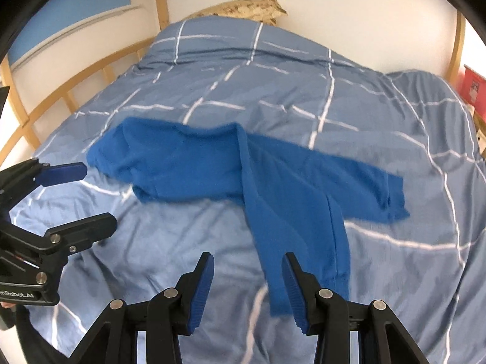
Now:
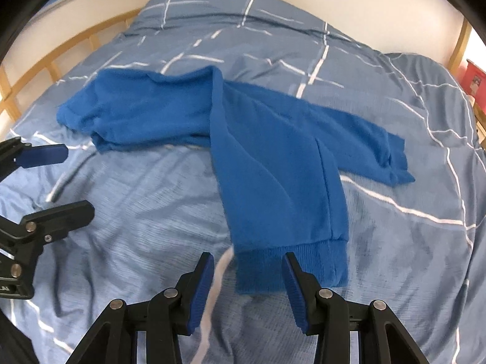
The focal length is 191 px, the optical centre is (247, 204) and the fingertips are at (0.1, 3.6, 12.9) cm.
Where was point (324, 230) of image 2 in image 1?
[332, 270]
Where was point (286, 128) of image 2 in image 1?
[302, 187]
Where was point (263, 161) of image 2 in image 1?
[286, 218]
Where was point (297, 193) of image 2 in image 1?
[312, 242]
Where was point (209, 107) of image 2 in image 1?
[238, 166]
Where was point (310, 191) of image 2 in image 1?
[321, 239]
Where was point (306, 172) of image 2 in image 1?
[319, 224]
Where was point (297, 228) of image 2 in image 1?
[312, 269]
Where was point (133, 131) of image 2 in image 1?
[174, 187]
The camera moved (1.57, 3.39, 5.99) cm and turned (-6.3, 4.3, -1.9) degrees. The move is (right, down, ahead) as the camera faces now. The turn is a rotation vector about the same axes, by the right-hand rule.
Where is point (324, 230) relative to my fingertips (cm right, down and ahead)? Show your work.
Match in image 1: (332, 270)
Lens distortion: too large to triangulate
Depth ≈ 15.0 cm
Right of the camera ≈ 6.5 cm
Down from the camera ≈ 2.2 cm
Offset = (right, down, depth) - fingertips = (6.5, 2.2, 15.0) - (0.1, 3.6, 12.9) = (6.4, -1.4, 2.1) cm
Between the fingers? no
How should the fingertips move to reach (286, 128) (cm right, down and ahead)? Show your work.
Match in image 1: (302, 187)
Lens distortion: too large to triangulate
Depth ≈ 19.3 cm
Right of the camera ≈ 4.2 cm
Down from the camera ≈ -8.3 cm
Offset = (right, down, depth) - fingertips = (4.2, -8.3, 19.3) - (0.1, 3.6, 12.9) = (4.1, -11.9, 6.4) cm
Between the fingers? no
